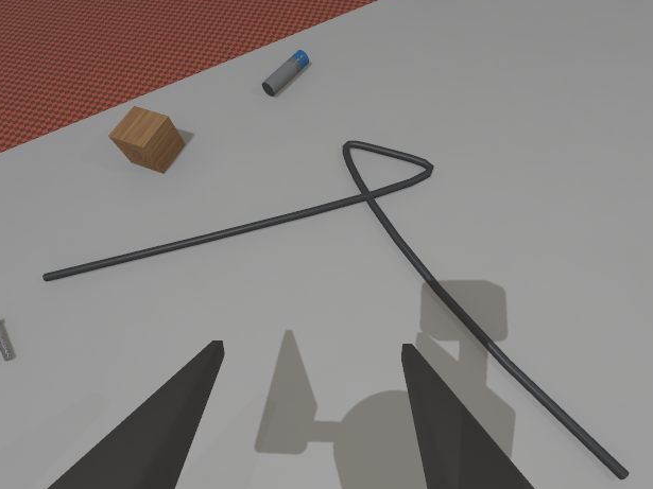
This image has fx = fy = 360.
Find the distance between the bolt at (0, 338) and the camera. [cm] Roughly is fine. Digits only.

23

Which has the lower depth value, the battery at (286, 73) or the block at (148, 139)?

block

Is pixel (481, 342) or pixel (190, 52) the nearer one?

pixel (481, 342)

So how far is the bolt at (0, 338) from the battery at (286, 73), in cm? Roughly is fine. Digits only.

29

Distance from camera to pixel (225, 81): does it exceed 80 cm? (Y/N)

N

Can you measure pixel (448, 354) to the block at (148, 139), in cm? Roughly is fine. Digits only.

25

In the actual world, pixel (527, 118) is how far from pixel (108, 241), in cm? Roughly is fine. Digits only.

34

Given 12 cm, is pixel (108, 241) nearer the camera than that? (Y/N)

N

